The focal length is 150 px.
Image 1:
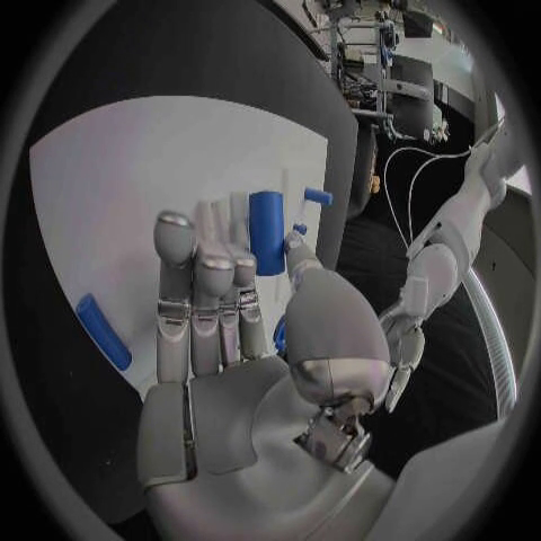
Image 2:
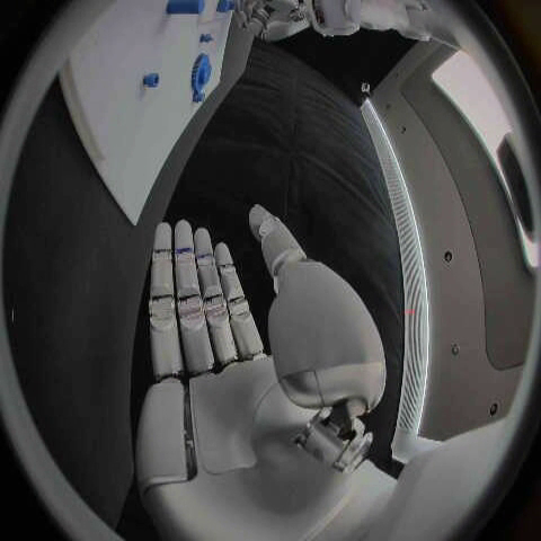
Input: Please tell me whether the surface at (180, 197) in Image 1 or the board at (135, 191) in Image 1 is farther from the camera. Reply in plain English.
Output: The surface at (180, 197) in Image 1 is deeper.
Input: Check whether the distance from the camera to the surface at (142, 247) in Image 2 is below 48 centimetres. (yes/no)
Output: yes
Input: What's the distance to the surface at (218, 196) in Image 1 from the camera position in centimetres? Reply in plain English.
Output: Roughly 12.0 centimetres.
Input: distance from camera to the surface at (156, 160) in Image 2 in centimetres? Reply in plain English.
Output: About 19.3 centimetres.
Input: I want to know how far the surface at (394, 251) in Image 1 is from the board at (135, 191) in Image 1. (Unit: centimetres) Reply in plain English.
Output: Just about 255.6 centimetres.
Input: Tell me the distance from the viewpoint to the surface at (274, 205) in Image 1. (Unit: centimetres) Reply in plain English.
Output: Estimated at 12.2 centimetres.
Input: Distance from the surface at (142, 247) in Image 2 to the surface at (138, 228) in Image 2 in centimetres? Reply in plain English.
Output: Best guess: 3.8 centimetres.
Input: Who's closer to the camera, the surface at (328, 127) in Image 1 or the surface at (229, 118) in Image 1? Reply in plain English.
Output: It's the surface at (229, 118) in Image 1.
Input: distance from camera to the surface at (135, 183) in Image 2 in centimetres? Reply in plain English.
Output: Roughly 16.0 centimetres from the viewpoint.
